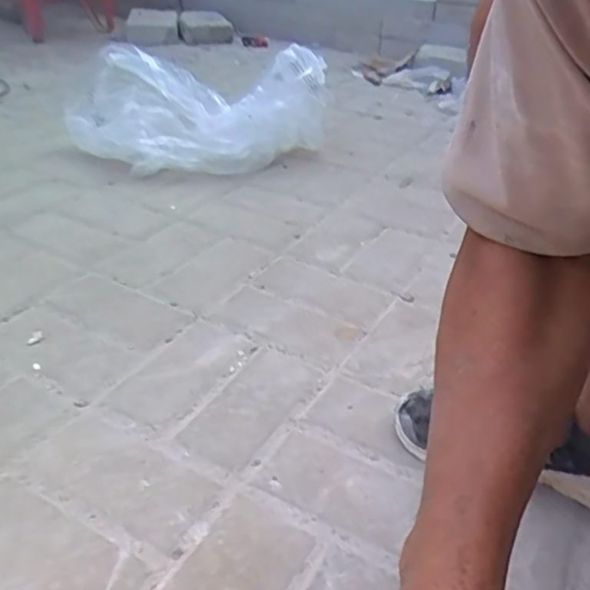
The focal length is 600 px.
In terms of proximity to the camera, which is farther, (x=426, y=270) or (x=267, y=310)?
(x=426, y=270)

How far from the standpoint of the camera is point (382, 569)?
0.540 m

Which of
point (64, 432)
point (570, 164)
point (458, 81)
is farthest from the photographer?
point (458, 81)

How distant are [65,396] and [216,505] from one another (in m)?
0.238

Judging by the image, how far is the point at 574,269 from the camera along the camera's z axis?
1.195ft

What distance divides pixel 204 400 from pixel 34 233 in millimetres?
515

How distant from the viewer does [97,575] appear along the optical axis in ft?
1.704

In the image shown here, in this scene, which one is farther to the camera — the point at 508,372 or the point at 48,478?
the point at 48,478

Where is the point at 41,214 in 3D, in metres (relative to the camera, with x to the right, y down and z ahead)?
(-0.460, -0.145, 1.087)

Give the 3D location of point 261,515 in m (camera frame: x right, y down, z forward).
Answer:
(-0.032, 0.214, 0.583)

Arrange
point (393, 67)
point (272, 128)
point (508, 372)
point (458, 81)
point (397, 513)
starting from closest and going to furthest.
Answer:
point (508, 372) < point (397, 513) < point (272, 128) < point (458, 81) < point (393, 67)

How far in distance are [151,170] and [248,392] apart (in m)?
0.657

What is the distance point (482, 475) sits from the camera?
325mm

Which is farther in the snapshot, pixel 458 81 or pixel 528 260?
pixel 458 81

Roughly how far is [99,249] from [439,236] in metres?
0.598

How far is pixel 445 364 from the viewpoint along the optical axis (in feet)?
1.233

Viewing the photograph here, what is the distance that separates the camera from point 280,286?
92.2 cm

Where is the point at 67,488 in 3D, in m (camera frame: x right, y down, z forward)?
(-0.224, 0.191, 0.593)

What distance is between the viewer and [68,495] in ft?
1.922

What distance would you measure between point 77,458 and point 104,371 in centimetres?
14.1

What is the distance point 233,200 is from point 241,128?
7.18 inches

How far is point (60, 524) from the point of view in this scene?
1.828ft

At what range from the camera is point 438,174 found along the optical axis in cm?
134.0
